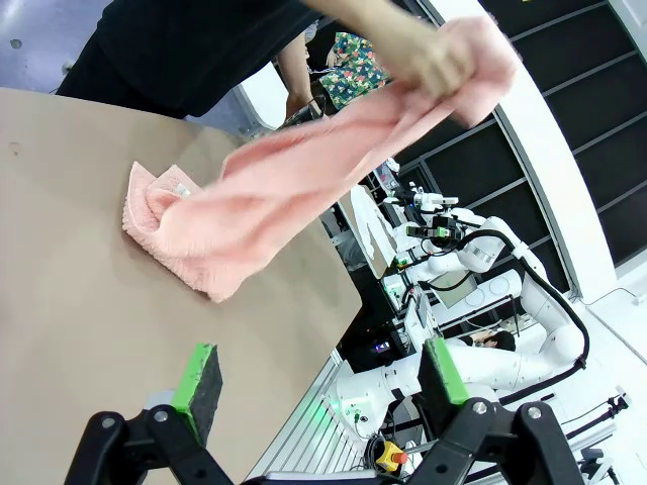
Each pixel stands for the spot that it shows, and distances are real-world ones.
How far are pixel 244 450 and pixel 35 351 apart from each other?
30.1cm

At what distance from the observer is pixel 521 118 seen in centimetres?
390.5

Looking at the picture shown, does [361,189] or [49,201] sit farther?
[361,189]

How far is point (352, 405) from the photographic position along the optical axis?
983mm

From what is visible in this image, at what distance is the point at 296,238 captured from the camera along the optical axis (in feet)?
3.124

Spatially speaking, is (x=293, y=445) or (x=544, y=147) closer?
(x=293, y=445)

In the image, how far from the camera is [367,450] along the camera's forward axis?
1.000 metres

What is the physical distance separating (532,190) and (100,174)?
4859 mm

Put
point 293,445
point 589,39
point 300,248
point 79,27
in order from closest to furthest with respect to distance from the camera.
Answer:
1. point 293,445
2. point 300,248
3. point 79,27
4. point 589,39

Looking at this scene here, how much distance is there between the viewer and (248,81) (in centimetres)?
120.7

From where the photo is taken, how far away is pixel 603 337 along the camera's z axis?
3.119 metres

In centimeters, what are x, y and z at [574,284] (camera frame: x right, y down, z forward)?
(346.7, 49.6, 422.1)

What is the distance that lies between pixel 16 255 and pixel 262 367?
40.7 cm

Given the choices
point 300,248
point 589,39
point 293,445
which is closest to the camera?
point 293,445

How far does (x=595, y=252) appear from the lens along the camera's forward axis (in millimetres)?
3935

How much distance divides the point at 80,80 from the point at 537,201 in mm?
4898

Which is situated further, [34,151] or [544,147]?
[544,147]

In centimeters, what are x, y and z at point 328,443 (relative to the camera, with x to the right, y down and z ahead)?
(1.3, 51.4, 87.8)

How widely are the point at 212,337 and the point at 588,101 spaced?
5.078 m

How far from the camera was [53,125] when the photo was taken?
0.375 meters

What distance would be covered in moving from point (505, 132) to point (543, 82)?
86.5 cm

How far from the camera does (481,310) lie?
334.4 cm

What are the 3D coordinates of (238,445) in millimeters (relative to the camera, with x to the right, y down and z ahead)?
(-114, 264, 437)
